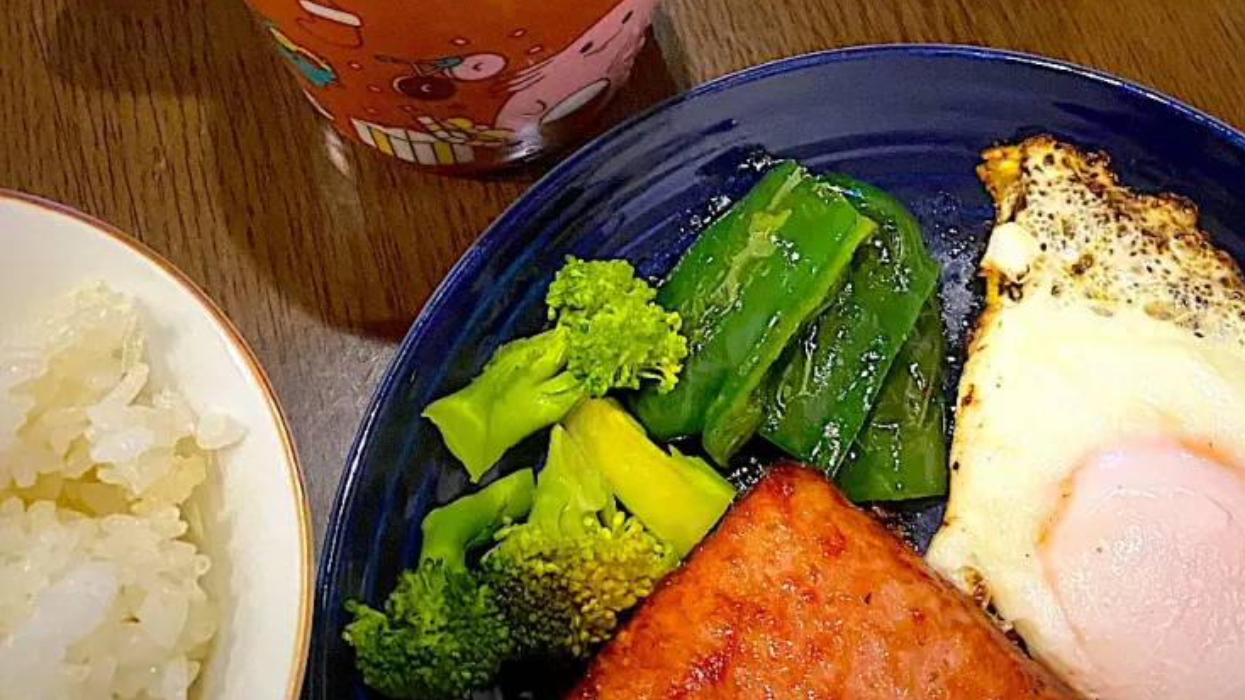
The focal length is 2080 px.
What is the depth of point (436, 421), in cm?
35.7
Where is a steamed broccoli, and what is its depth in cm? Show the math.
Location: (563, 363)
Endpoints: (446, 443), (653, 299)
Span in the image = √((653 − 446)² + (443 − 299)²) = 252 px
Real span ≈ 4.4 cm
Distance from the camera = focal length × real span ÷ span in the image = 2080 × 4.4 ÷ 252 = 36.3 cm
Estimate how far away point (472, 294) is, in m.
0.366
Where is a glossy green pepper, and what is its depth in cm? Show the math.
Location: (852, 336)
Endpoints: (801, 458), (906, 211)
Span in the image = √((906 − 801)² + (458 − 211)²) = 268 px
Real span ≈ 4.9 cm
Distance from the camera = focal length × real span ÷ span in the image = 2080 × 4.9 ÷ 268 = 38.0 cm
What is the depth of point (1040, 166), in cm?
40.0
